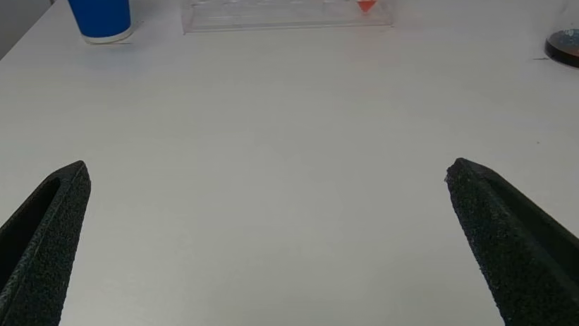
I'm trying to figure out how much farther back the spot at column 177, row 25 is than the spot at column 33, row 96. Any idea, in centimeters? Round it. ~13 cm
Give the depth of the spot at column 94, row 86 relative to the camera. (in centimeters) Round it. ~43 cm
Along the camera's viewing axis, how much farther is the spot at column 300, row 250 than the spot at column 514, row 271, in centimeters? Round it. ~17 cm
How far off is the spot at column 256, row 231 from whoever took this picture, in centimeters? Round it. ~28 cm
